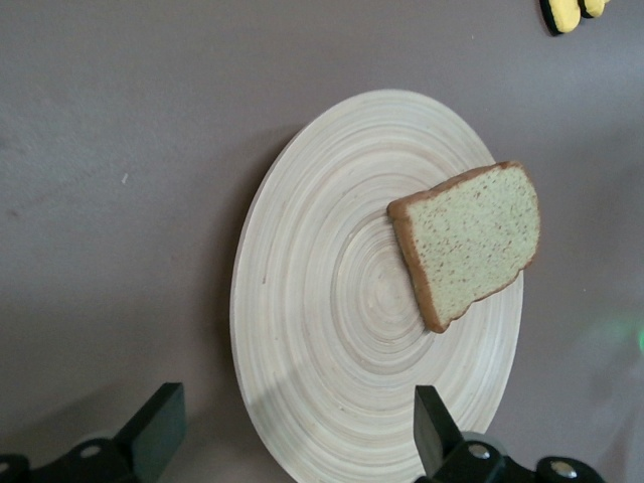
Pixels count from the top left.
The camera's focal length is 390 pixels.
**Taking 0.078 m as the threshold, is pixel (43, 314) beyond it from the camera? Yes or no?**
yes

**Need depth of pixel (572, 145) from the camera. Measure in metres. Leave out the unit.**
0.556

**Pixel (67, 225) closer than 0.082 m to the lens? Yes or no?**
no

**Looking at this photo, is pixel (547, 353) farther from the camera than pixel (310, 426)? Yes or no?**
yes

